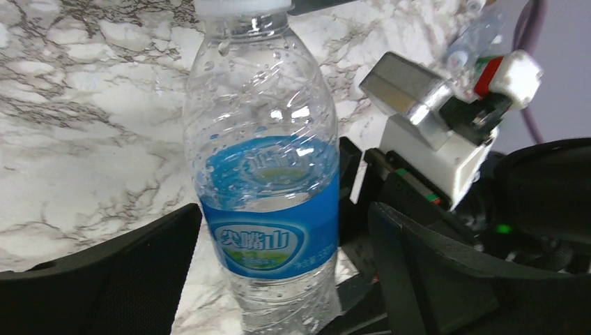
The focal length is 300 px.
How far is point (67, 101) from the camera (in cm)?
25.2
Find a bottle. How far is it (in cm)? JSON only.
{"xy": [472, 42], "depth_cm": 63.4}
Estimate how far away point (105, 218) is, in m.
0.283
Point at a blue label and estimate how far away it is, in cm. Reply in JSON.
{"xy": [274, 244], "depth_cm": 12.2}
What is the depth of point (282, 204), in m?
0.115
